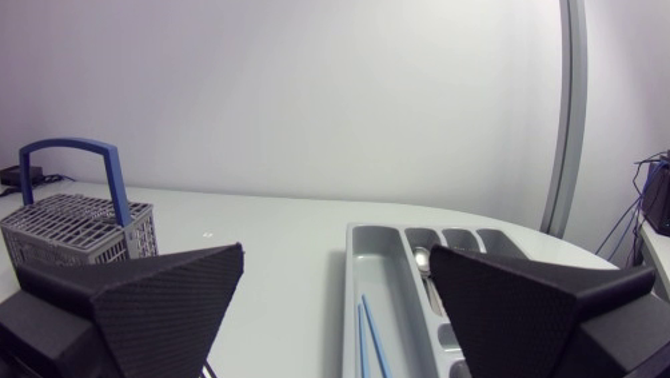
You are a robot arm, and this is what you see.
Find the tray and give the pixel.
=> (385, 299)
